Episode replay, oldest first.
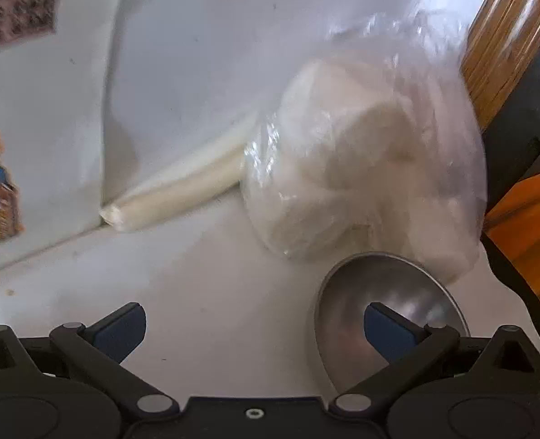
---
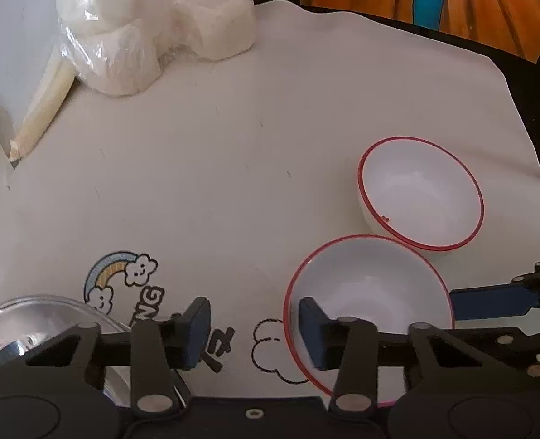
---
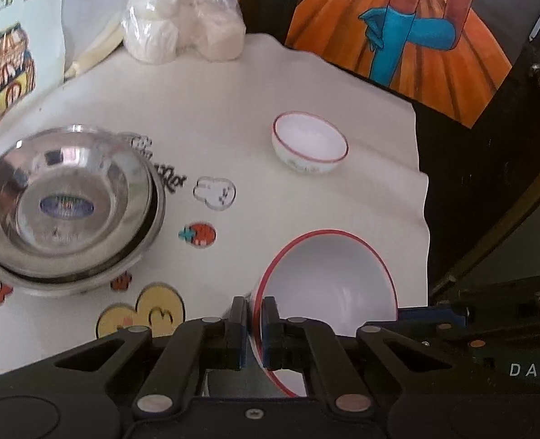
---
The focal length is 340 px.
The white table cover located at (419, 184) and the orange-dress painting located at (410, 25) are 558mm apart.
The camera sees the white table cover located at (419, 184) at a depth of 426mm.
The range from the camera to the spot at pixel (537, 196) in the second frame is 238mm.
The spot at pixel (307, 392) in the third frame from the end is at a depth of 199mm.
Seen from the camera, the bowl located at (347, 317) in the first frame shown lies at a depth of 206mm.
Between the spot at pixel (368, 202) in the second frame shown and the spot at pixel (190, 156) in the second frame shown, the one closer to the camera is the spot at pixel (368, 202) in the second frame shown.
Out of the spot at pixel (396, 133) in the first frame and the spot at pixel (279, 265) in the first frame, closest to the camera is the spot at pixel (396, 133) in the first frame.
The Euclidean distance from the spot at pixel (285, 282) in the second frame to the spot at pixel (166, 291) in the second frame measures 73mm.
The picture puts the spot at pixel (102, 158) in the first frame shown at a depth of 188mm.
